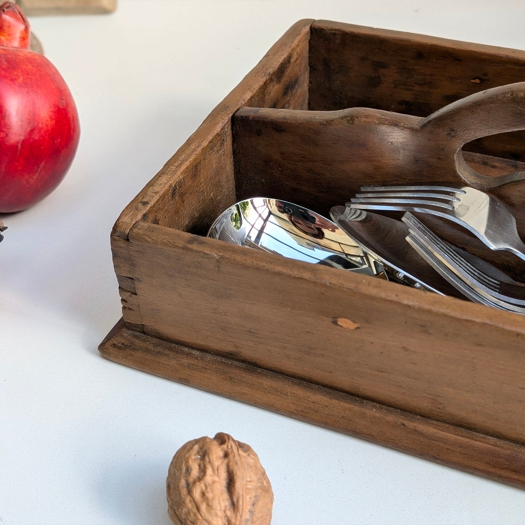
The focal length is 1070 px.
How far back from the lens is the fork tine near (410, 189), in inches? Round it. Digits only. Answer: 17
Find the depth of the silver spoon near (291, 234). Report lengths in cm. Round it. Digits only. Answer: 45
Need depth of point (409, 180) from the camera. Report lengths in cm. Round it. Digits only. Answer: 44
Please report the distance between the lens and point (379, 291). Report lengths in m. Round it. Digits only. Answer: 0.37
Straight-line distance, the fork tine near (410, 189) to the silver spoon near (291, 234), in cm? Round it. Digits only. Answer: 5
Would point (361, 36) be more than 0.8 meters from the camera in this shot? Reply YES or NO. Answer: NO.
